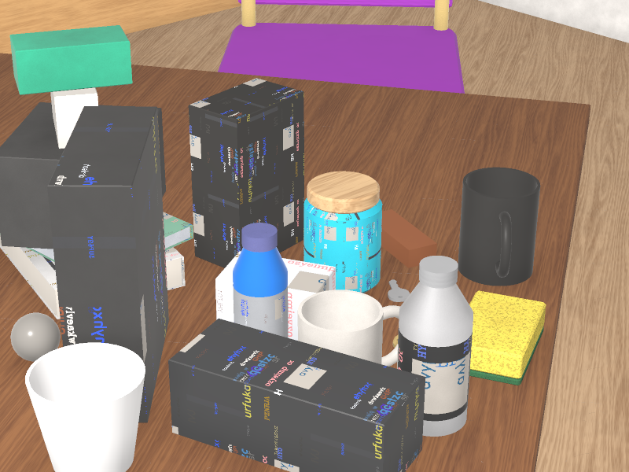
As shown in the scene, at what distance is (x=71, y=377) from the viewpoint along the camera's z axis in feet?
3.326

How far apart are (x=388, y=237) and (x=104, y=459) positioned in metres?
0.454

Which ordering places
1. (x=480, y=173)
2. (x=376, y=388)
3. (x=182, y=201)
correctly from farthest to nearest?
(x=182, y=201) > (x=480, y=173) > (x=376, y=388)

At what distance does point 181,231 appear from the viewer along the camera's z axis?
1.269 meters

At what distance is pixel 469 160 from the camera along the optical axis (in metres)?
1.541

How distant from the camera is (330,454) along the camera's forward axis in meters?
0.967

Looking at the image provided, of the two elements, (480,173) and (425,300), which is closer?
(425,300)

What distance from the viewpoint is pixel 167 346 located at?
3.806ft

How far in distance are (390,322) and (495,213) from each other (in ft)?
0.485

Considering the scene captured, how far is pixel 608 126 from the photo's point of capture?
3.315 m

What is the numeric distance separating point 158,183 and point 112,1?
2.920 m

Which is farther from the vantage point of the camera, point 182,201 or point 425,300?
point 182,201

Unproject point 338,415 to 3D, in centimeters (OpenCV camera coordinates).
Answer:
(1.8, 13.2, 94.8)

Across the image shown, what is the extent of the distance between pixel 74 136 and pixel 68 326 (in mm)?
155

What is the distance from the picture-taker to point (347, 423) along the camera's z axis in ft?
3.105

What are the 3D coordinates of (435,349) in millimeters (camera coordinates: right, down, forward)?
(94, 88, 1001)

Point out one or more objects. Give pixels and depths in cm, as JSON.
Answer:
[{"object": "jar", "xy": [344, 227], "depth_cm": 120.2}, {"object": "box", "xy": [247, 167], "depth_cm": 124.0}]

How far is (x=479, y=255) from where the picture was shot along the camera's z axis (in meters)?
1.255
